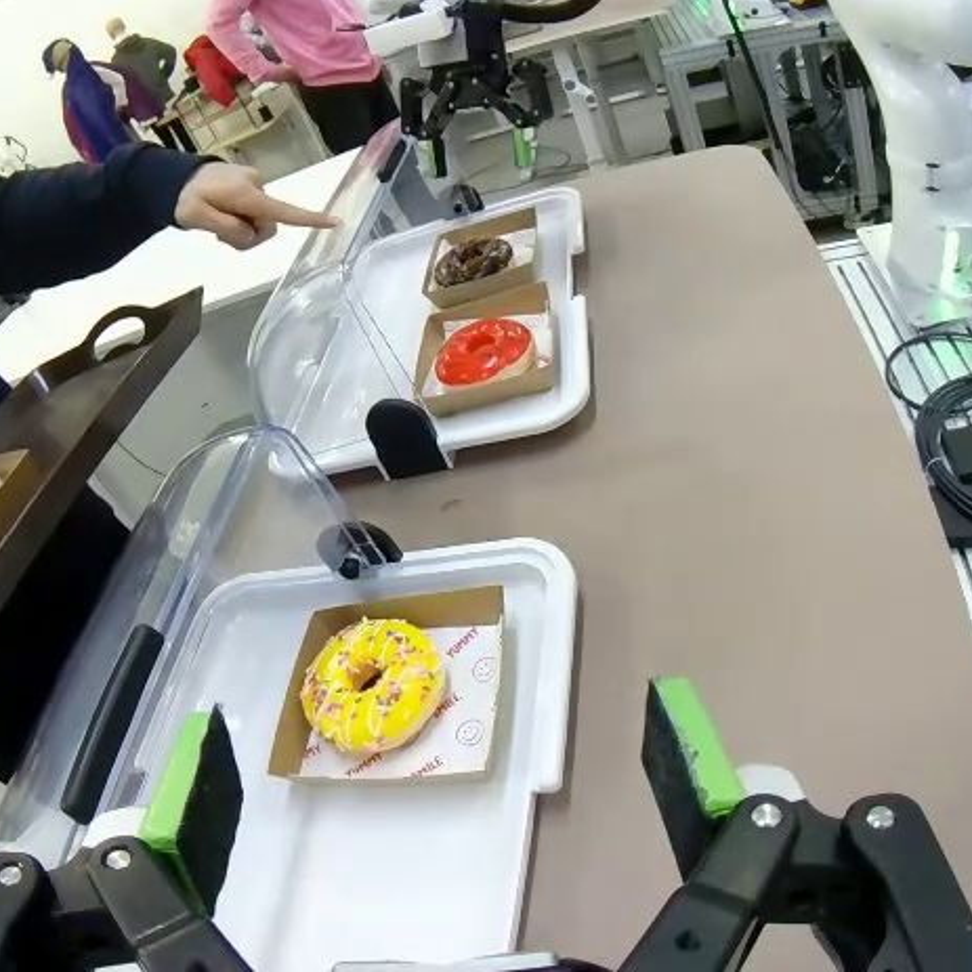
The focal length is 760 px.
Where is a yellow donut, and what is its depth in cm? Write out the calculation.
Position in the image: (374, 683)
Edges: (331, 742), (417, 628)
Size in pixels = sqrt((417 - 331)^2 + (742 - 628)^2) = 143 px
Real size ≈ 9.1 cm
Distance = focal length * real size / size in pixels = 760 * 9.1 / 143 = 48.4 cm
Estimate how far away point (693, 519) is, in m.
0.498
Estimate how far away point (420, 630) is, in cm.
50.1
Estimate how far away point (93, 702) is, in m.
0.324
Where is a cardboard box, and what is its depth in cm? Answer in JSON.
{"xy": [454, 746], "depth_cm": 43.4}
